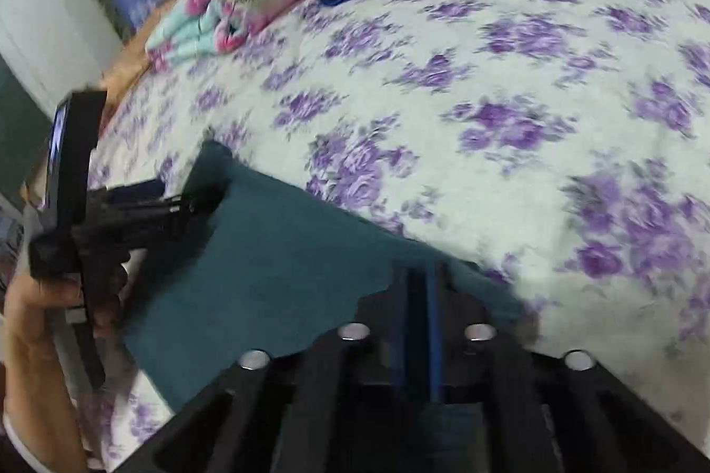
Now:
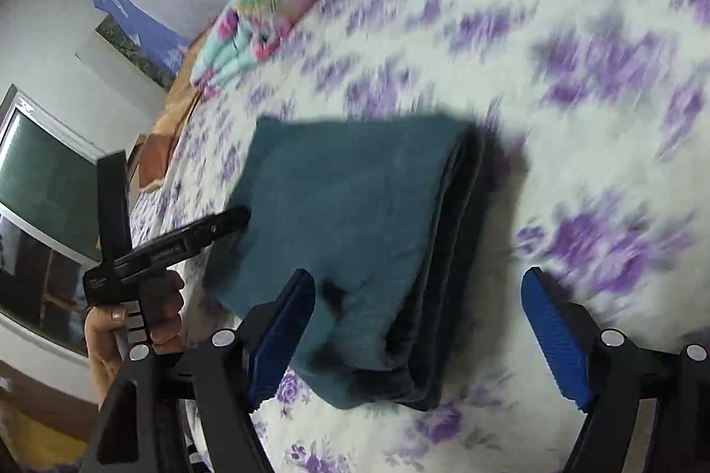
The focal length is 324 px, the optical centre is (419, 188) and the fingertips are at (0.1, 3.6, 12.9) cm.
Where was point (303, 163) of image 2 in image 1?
[264, 227]
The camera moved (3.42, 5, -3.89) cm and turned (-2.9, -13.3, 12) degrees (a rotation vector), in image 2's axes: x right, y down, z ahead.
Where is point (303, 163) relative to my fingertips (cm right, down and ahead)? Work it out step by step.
Match in image 1: (264, 227)
Lens distortion: too large to triangulate
Estimated depth ≈ 20.8 cm
Right of the camera ≈ -7.8 cm
Down from the camera ≈ -1.7 cm
From the fingertips = (right, down, depth) − fingertips = (-7.8, -1.7, 20.8) − (0.1, 3.6, 12.9) = (-7.9, -5.3, 7.9) cm
Would the fingertips close on that exact spot? no
